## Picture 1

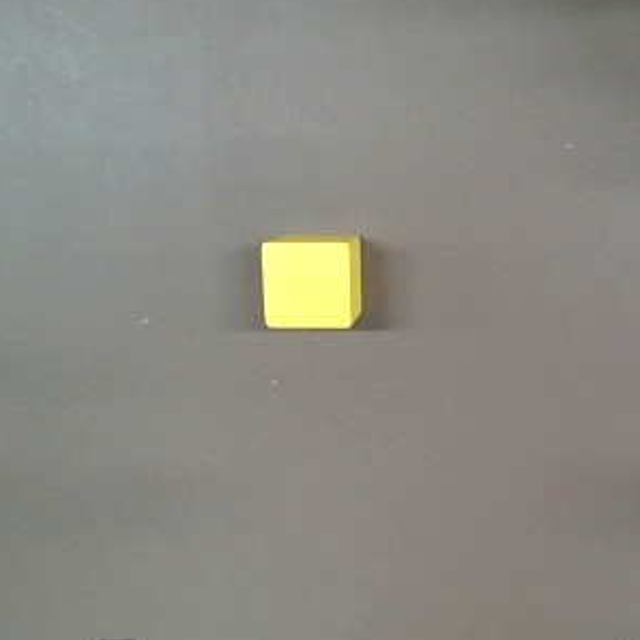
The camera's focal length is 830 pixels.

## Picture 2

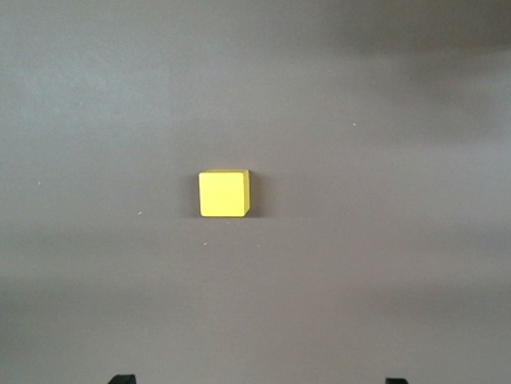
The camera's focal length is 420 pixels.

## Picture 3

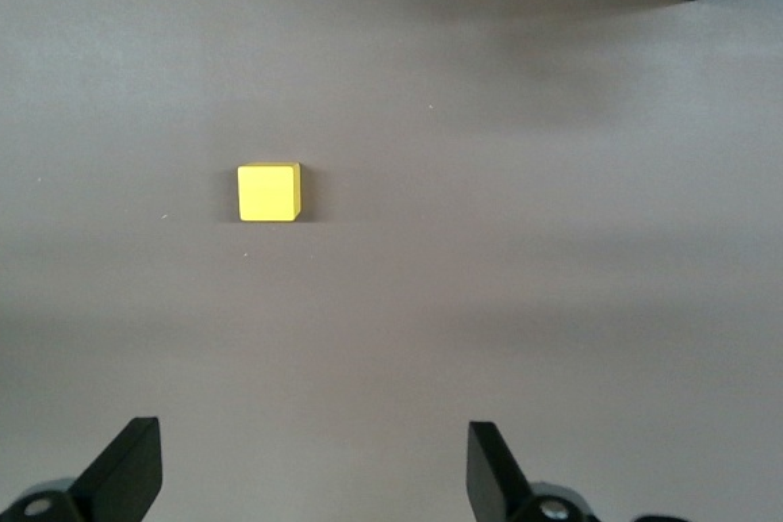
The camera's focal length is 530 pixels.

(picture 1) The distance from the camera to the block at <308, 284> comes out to 47.0 cm.
